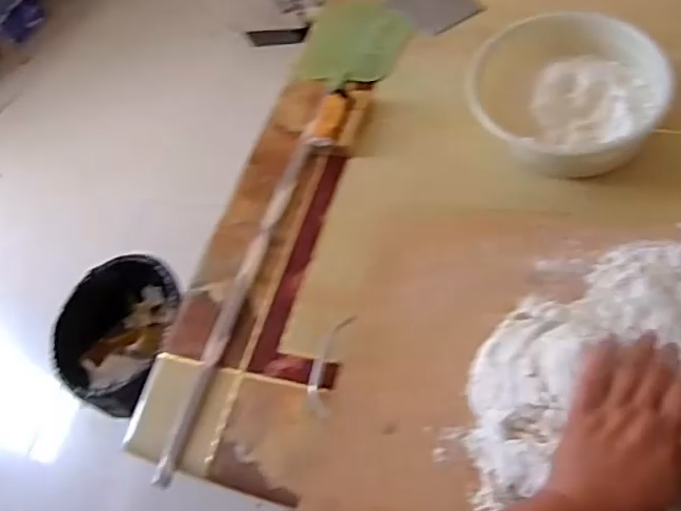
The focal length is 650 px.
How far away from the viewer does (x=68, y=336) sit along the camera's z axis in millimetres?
1058

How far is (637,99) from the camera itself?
0.60 m

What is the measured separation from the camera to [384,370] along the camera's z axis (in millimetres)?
564

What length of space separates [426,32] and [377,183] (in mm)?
261

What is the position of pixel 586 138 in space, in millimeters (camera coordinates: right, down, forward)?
(244, -115, 600)

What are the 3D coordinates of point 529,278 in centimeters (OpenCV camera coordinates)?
(16.6, 2.0, 55.4)

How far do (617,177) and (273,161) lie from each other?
396 mm

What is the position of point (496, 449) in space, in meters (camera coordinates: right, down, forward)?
(0.121, 0.148, 0.472)

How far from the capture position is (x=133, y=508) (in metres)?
1.61

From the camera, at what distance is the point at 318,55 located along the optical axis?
2.839 feet

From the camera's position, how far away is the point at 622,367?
1.291 feet

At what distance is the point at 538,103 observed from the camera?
2.102 ft

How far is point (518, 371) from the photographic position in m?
0.46

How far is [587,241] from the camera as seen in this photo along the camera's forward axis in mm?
565
